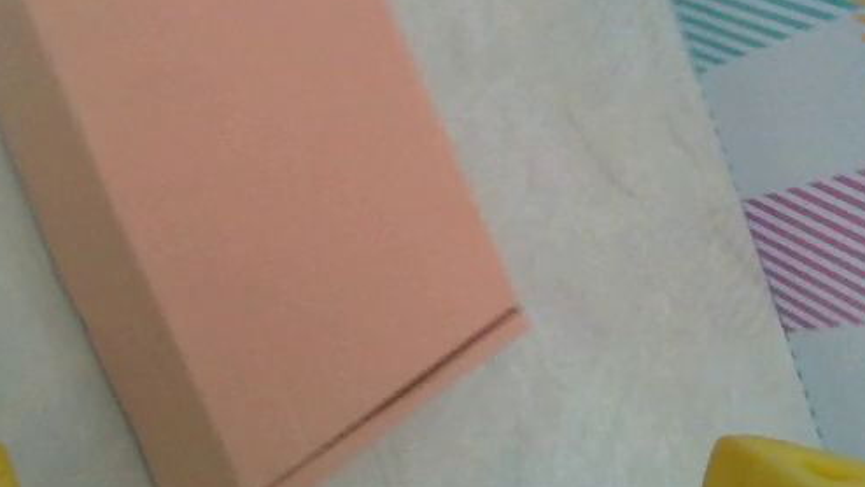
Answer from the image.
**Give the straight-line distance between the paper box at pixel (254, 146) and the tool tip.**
8.8 cm

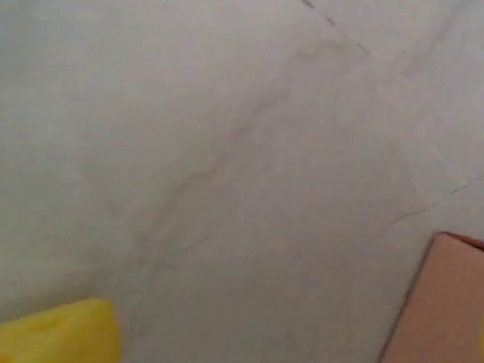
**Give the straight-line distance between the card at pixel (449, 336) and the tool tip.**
6.5 cm

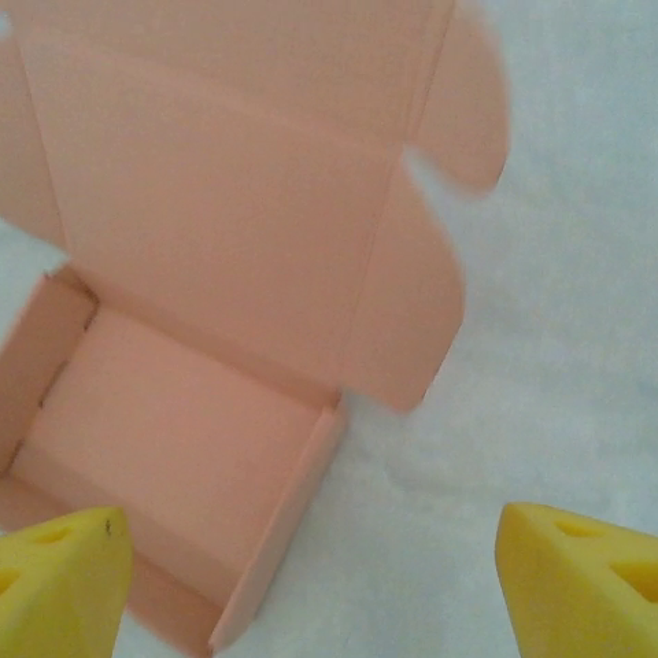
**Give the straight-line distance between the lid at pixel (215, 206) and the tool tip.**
12.3 cm

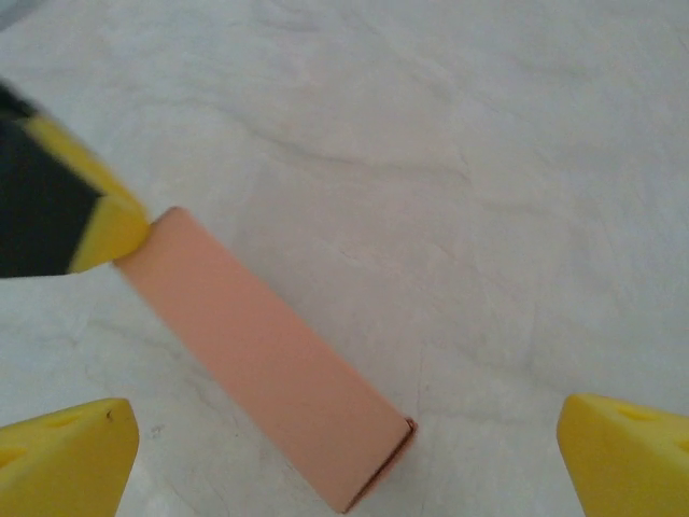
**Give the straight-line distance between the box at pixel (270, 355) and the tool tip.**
8.1 cm

